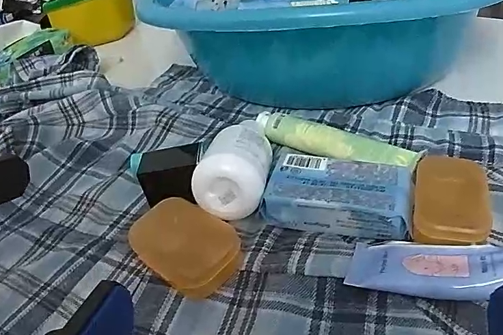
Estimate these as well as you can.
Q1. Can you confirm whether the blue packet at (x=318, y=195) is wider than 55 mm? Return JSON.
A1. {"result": false}

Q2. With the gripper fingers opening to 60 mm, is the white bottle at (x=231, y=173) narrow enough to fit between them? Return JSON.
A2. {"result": true}

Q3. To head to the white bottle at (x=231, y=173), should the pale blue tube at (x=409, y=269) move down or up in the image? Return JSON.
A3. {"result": "up"}

